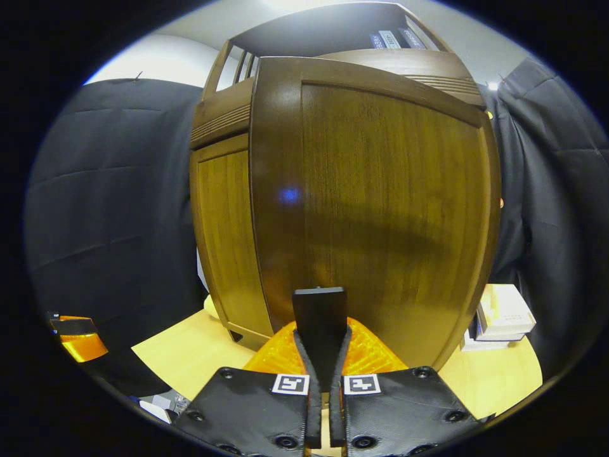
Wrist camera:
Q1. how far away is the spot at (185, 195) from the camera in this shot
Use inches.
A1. 33.0

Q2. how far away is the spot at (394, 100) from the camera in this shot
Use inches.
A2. 6.5

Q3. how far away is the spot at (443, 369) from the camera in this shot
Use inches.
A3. 11.8

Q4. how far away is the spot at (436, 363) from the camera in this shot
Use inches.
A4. 9.4

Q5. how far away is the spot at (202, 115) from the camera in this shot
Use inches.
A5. 13.5

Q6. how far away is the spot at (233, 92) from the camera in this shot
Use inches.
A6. 11.7

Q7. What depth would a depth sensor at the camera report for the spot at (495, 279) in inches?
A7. 25.3

